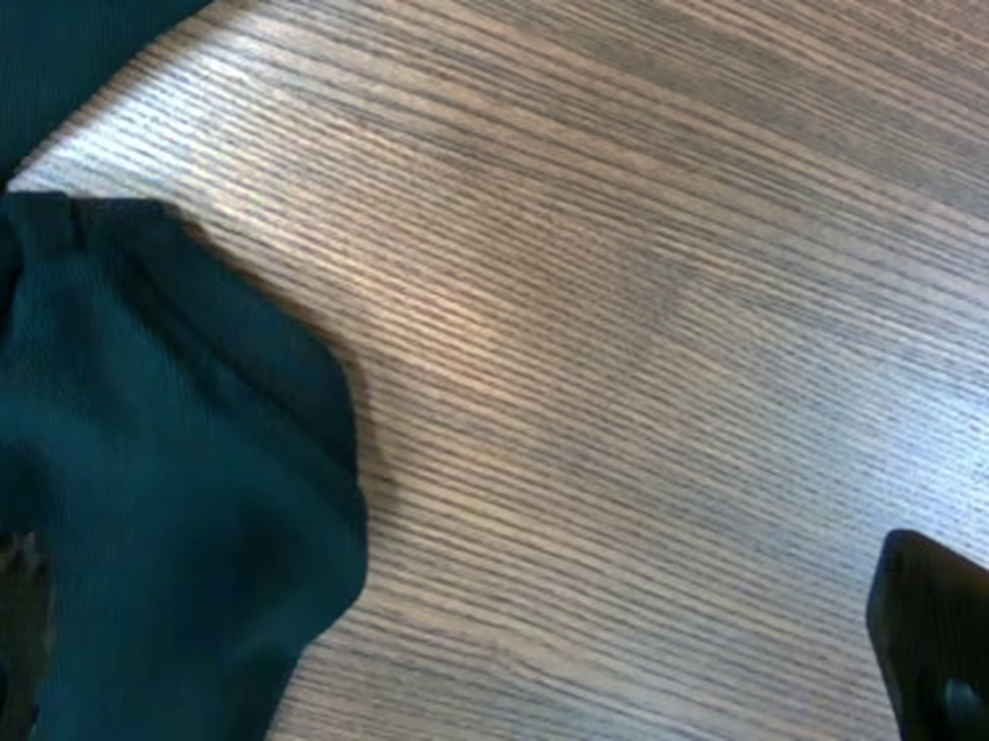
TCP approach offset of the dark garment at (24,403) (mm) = 47
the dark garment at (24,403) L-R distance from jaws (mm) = 75 left
